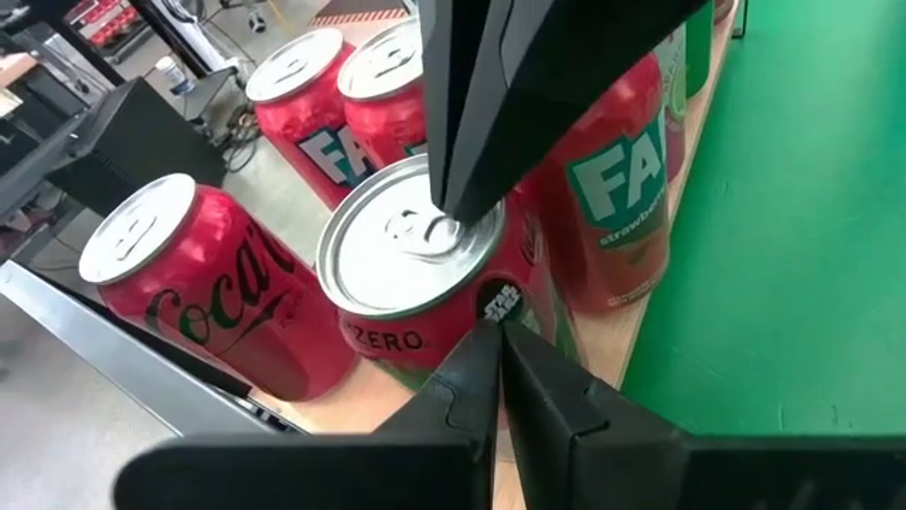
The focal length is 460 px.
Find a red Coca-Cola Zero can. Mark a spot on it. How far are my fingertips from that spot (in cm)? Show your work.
Where the fingertips would meet: at (499, 338), depth ≈ 11.0 cm
Red Coca-Cola Zero can: at (419, 275), depth ≈ 10.9 cm
Forward = object depth - fingertip depth = 10.9 - 11.0 = -0.1 cm
Right of the fingertips ≈ -1.9 cm
Down from the fingertips ≈ -1.5 cm
Total distance = √(forward² + right² + down²) = √((-0.1)² + (-1.9)² + (-1.5)²) = 2.4 cm
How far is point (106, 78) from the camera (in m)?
2.50
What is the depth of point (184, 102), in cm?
283.1
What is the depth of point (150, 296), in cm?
16.8
